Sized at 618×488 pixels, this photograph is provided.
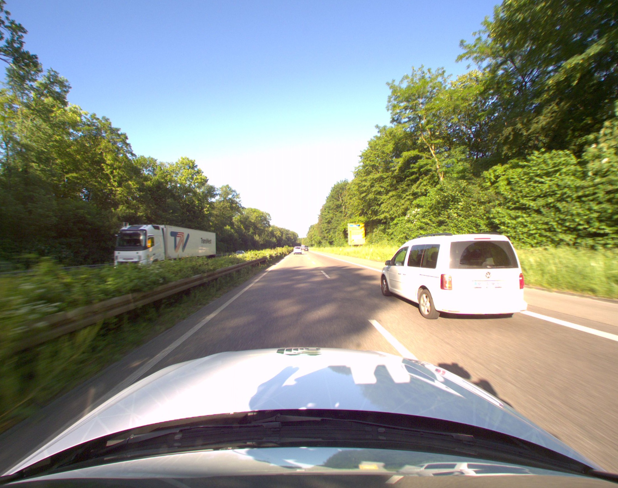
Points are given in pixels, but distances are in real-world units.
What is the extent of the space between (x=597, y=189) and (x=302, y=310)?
12815mm

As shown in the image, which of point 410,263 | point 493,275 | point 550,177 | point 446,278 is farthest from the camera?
point 550,177

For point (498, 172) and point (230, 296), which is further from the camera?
point (498, 172)

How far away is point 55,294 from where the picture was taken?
3185mm

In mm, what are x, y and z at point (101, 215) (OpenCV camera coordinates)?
(-23565, -3111, 29147)

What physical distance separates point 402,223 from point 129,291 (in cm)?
3200

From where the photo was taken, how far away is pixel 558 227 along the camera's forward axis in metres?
15.3

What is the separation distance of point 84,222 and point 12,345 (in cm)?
2701

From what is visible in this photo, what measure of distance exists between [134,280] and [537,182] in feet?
59.0

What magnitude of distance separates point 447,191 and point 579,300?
16118mm

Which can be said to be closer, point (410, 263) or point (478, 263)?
point (478, 263)

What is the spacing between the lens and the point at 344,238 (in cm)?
6798

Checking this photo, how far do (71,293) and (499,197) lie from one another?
20.1 metres

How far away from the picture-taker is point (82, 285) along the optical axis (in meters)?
3.82

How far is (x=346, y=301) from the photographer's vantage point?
25.0 feet

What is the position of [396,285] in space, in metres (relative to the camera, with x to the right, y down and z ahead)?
(2.41, 1.15, 7.59)

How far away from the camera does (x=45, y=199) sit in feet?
70.6

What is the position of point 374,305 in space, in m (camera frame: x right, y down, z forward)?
(1.74, 1.61, 7.25)

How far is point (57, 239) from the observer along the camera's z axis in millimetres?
21852

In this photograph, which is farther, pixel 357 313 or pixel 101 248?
pixel 101 248

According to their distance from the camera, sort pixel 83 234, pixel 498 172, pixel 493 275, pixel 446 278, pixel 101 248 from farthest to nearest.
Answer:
pixel 101 248, pixel 83 234, pixel 498 172, pixel 446 278, pixel 493 275

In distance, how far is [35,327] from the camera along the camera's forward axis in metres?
2.63

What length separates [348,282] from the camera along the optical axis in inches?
462
